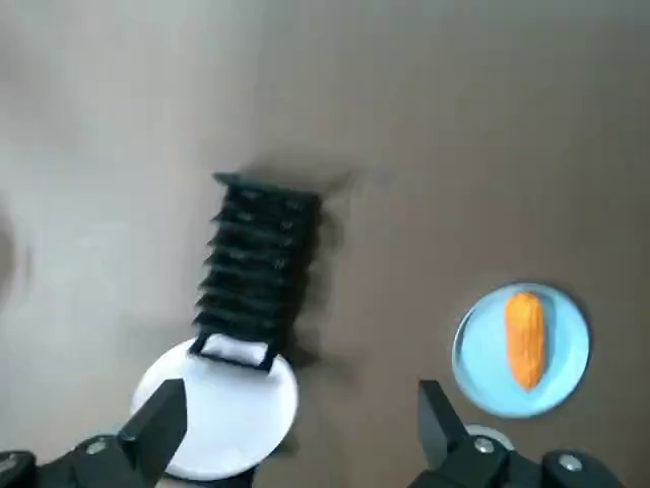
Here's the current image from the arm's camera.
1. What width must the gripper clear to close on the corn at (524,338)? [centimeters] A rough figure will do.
5 cm.
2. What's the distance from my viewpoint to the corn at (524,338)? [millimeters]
517 mm.
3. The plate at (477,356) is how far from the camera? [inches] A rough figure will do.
21 in.
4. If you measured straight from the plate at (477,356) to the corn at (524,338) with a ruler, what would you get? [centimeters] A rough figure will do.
7 cm.
